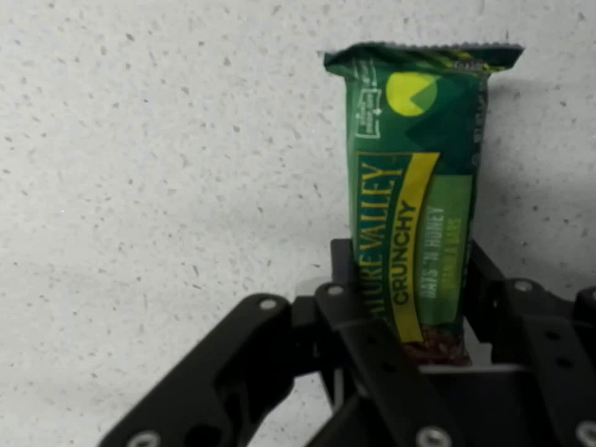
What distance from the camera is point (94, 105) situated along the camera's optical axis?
192 millimetres

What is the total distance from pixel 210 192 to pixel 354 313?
0.107m

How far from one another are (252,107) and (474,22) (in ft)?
0.283

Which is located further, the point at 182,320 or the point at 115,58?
the point at 182,320

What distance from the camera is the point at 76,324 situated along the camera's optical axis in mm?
240

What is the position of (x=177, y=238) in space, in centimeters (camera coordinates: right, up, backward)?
(-5.5, -0.7, -20.9)

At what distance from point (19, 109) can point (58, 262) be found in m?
0.073

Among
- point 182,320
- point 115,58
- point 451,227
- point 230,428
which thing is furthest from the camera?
point 182,320

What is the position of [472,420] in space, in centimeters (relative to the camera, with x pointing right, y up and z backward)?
(3.2, -3.6, -8.1)

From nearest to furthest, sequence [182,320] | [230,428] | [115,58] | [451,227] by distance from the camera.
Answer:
[230,428] < [451,227] < [115,58] < [182,320]

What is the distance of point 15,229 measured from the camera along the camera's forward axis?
224 millimetres

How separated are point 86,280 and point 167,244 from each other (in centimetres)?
5.0

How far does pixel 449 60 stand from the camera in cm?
11.3

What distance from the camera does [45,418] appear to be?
10.73 inches

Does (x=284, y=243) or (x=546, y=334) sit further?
(x=284, y=243)

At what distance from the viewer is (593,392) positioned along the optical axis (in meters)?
0.076

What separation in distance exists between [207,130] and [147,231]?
0.058m

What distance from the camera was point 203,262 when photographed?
8.30 inches

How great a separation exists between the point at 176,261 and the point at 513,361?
0.504 ft

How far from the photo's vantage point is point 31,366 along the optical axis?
0.258 metres

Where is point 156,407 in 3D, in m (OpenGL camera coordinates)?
(-0.026, -0.034, -0.086)

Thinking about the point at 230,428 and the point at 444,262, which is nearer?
the point at 230,428

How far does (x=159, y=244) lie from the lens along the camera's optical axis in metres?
0.212
